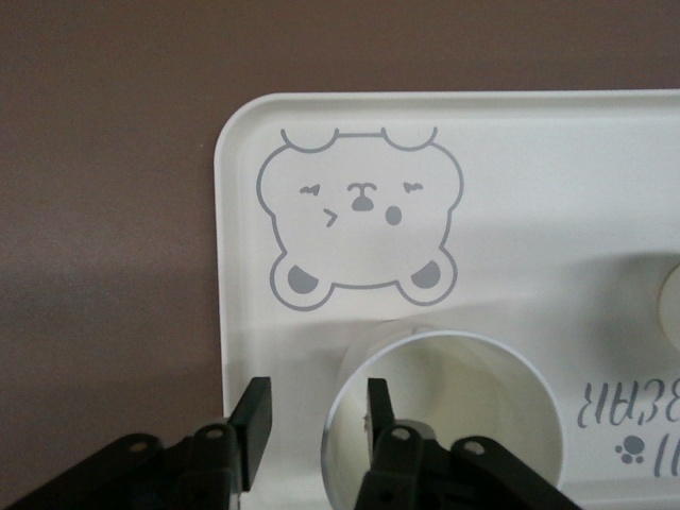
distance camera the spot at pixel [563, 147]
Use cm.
21.2
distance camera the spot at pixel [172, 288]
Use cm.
20.5
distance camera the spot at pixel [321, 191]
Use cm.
20.5
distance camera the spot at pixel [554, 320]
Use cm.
21.3
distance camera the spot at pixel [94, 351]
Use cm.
20.3
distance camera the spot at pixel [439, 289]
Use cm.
21.0
